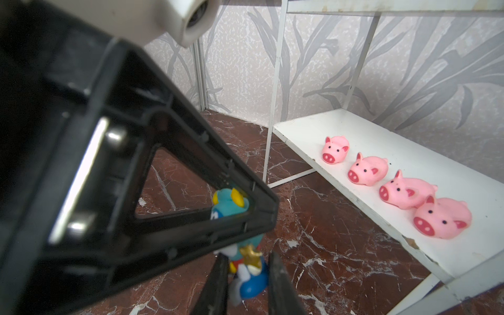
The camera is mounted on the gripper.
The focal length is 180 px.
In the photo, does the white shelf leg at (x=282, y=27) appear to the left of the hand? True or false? False
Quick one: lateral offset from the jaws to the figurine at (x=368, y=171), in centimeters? For the figurine at (x=368, y=171): 14.7 cm right.
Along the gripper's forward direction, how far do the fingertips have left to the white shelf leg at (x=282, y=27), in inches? 9.4 in.
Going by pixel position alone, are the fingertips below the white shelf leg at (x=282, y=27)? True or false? True.
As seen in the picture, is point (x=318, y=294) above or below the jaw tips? In the picture, point (x=318, y=294) is below the jaw tips.
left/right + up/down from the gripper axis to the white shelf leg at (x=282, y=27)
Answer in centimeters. You'd move 5.6 cm right and 12.9 cm up.
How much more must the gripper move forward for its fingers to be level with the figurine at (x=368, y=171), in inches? 4.6 in in the pointing direction.
